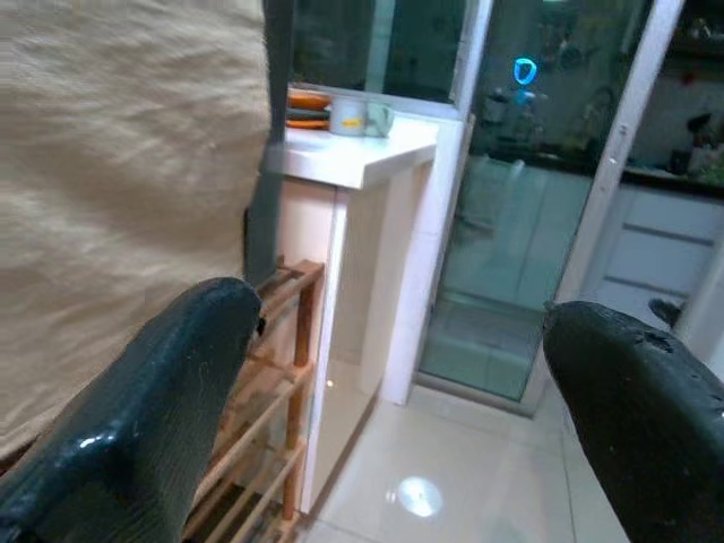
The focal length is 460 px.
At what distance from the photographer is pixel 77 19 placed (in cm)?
25.8

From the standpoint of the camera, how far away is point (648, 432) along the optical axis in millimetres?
69

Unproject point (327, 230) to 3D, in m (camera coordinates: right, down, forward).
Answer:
(-0.053, -0.060, 0.698)

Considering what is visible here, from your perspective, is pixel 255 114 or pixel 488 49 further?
pixel 488 49

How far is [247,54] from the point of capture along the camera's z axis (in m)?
0.396

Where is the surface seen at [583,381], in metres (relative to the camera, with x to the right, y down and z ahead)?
(0.042, 0.021, 0.087)

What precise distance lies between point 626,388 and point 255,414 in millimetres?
672

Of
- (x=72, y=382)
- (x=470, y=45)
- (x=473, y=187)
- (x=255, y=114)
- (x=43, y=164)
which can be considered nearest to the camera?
(x=43, y=164)

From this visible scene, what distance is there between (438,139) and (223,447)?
2.548 ft

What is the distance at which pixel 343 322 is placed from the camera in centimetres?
80.2

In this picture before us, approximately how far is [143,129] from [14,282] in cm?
12.6

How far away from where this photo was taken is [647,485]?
0.232 ft

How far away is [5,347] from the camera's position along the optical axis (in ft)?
0.882

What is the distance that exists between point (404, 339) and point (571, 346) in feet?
3.695

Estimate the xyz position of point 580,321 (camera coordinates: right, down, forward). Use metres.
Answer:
(0.041, 0.010, 0.086)

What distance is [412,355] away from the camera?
1215 mm

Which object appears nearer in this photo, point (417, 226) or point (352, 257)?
point (352, 257)

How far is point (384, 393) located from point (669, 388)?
1.238 metres

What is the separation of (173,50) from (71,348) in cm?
21.9

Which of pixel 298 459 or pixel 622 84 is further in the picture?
pixel 622 84

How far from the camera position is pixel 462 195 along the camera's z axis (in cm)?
120.5

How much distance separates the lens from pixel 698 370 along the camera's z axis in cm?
6.7

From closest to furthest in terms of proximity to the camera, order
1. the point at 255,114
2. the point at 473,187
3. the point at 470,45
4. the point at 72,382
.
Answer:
1. the point at 72,382
2. the point at 255,114
3. the point at 470,45
4. the point at 473,187
